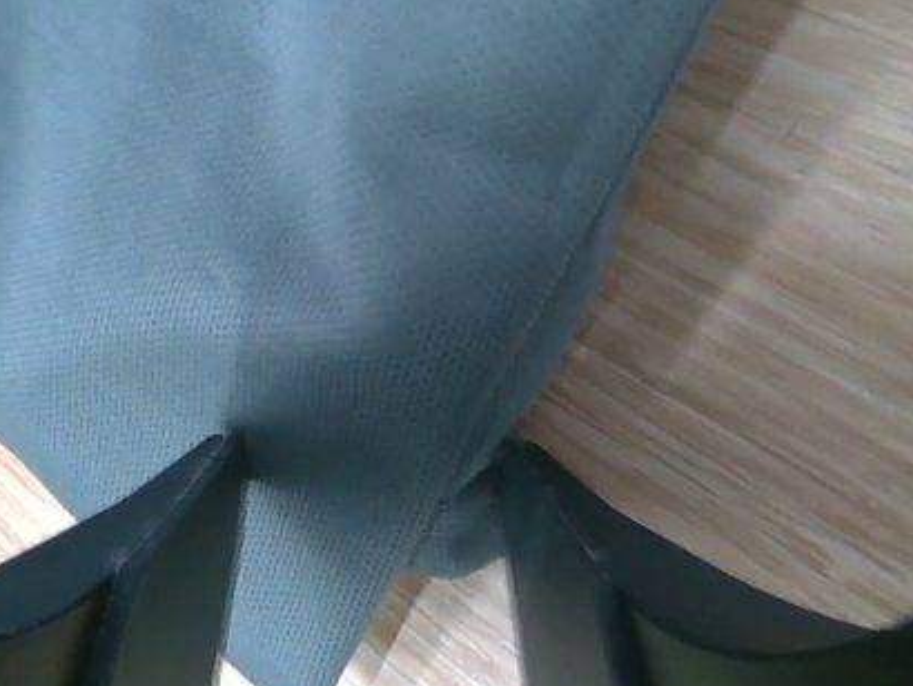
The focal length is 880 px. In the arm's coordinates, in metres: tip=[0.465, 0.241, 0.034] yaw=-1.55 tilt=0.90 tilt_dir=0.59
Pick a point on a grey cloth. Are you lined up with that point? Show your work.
Grey cloth: at (190, 130)
Spot straight below the gripper: (367, 458)
Error right in the image ≈ -0.043 m
Error up in the image ≈ 0.057 m
Image right, in the arm's axes = (cos(yaw), sin(yaw)) = (cos(-1.55), sin(-1.55)) = (0.021, -1.000)
Image up, in the arm's axes = (-sin(yaw), cos(yaw)) = (1.000, 0.021)
Move = error right · image right + error up · image up = -0.043 · (0.021, -1.000) + 0.057 · (1.000, 0.021) = (0.056, 0.044) m
Target = tip + move = (0.465, 0.241) + (0.056, 0.044) = (0.521, 0.285) m
Length of the move = √(0.056² + 0.044²) = 0.071 m
Lined up (within 0.02 m)? 0.071 ≥ 0.02, so no
